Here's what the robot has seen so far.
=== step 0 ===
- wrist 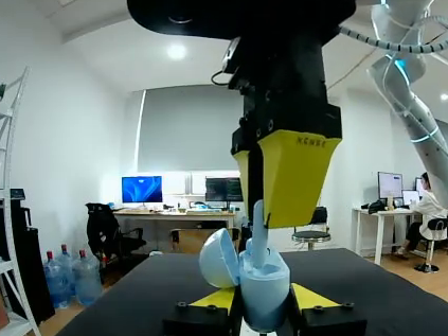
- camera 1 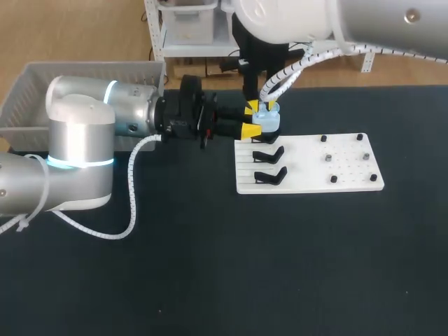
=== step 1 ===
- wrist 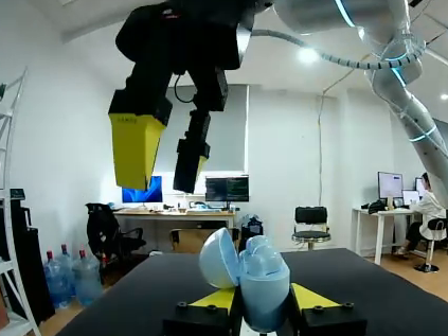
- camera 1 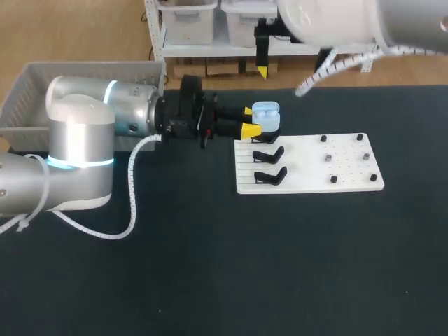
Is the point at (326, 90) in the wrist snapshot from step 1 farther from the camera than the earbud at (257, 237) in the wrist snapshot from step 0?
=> Yes.
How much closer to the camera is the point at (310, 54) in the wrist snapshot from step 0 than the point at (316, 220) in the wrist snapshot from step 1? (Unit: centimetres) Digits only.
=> 182
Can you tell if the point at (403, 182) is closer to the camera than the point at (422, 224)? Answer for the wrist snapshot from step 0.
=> No.
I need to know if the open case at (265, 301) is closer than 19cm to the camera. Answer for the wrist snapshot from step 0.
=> Yes.
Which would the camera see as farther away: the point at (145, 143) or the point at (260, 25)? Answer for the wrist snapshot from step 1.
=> point at (260, 25)
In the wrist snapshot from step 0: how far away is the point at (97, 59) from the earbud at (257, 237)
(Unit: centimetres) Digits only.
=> 288
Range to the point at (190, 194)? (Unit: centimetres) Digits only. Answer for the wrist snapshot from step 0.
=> 292
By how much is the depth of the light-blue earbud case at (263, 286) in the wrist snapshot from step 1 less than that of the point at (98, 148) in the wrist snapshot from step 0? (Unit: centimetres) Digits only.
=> 247
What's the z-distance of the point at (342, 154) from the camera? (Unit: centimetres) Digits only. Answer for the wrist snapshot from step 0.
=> 275
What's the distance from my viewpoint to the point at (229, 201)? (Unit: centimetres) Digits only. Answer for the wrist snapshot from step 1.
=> 266
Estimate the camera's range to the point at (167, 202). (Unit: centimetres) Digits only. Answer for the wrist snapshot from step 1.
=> 289
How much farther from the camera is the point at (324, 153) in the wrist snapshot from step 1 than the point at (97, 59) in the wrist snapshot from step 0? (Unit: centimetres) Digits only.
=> 74
